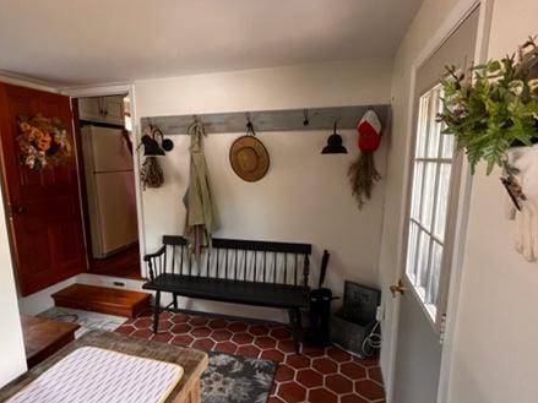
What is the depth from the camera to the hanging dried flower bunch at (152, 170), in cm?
306.4
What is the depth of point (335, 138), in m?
2.427
